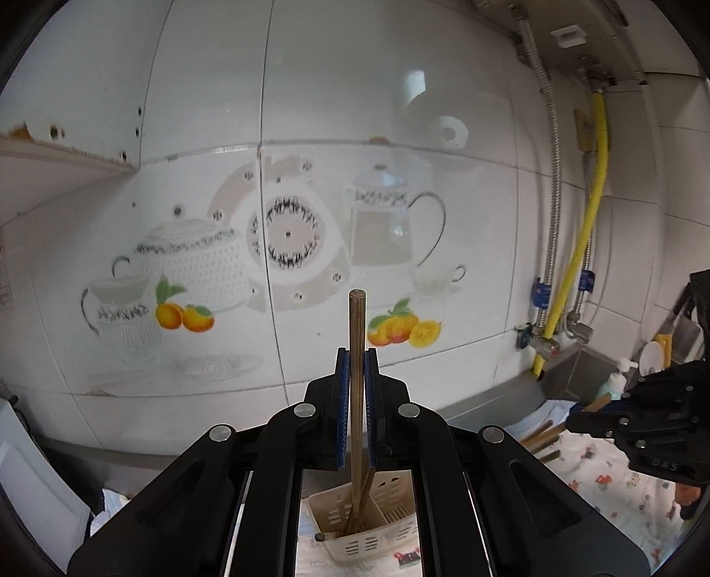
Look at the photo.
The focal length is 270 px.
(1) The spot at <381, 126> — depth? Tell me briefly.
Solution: From where the picture was taken, the spot at <381, 126> is about 24.4 cm away.
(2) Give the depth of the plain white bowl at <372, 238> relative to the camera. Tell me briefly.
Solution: I can't answer that: there isn't a plain white bowl in the photo.
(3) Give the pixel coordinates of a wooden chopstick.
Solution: <355, 355>
